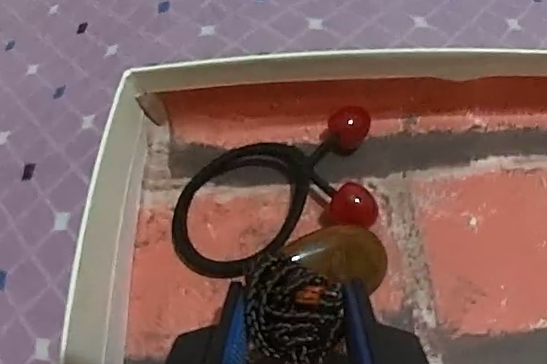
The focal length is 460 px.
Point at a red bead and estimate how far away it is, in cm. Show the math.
Location: (353, 205)
Edges: (330, 200), (377, 207)
Size in the image = sqrt((377 - 330)^2 + (207 - 200)^2) = 48 px
True size: about 1.6 cm
Depth = focal length * true size / size in the image = 460 * 1.6 / 48 = 15.3 cm
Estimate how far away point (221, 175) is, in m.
0.170
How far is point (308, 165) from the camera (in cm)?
16.4
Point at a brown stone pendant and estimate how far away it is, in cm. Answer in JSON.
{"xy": [344, 253], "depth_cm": 12.6}
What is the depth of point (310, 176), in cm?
16.1
